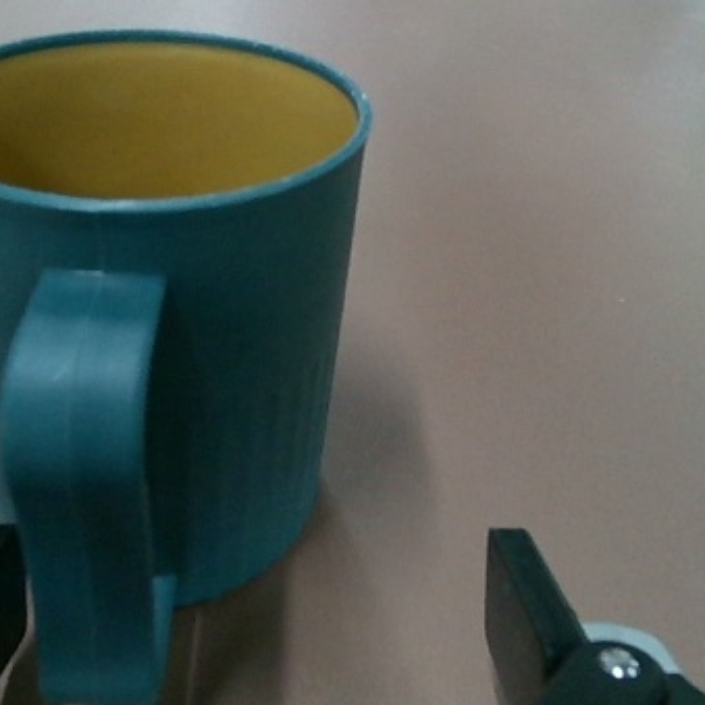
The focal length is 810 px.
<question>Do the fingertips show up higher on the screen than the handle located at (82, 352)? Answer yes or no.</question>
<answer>no</answer>
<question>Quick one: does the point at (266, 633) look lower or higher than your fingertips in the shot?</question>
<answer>lower</answer>
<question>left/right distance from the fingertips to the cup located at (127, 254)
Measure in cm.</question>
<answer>left by 1.4</answer>
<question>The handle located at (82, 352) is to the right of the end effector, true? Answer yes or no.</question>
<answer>no</answer>
